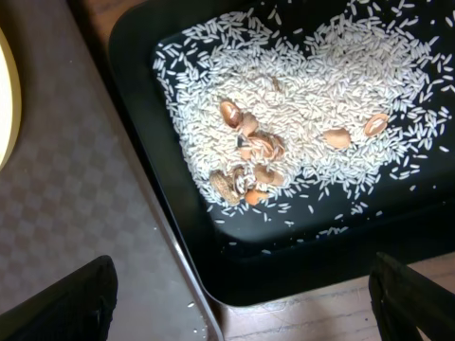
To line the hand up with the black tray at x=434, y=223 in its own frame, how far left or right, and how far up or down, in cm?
13.3 centimetres to the right, 4.8 centimetres down
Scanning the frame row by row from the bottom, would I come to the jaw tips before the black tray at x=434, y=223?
yes
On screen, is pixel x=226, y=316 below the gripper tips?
yes
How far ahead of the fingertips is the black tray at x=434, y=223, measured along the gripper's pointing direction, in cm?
10.2 centimetres
